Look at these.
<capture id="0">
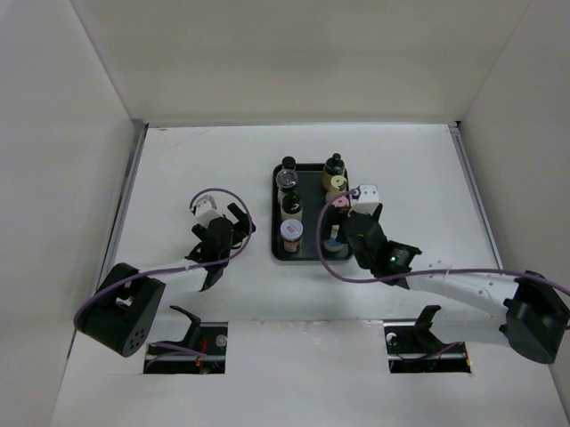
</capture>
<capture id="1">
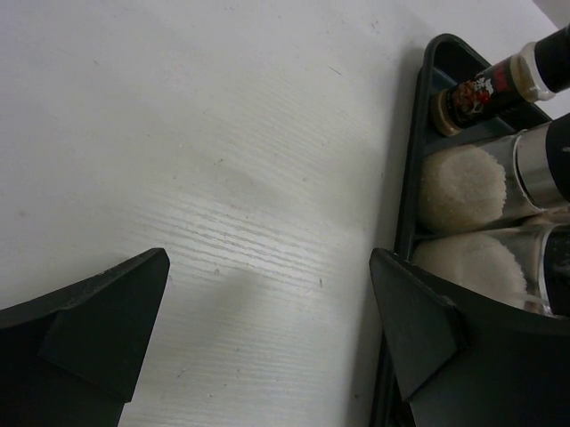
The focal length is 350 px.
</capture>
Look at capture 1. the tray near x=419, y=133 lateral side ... right
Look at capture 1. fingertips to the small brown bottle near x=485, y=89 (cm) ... 21.6
